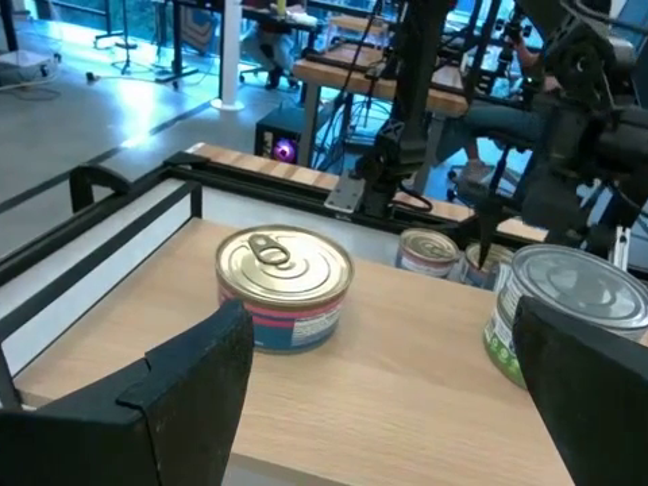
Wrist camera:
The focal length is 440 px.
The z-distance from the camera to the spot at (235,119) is 385 cm.
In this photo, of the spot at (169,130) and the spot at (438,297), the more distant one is the spot at (169,130).
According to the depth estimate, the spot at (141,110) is 374 cm from the camera.
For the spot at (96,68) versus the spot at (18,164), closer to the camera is the spot at (18,164).
